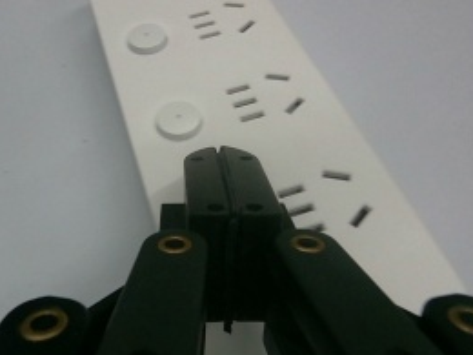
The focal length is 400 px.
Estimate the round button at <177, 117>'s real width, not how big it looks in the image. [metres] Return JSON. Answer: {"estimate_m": 0.014}
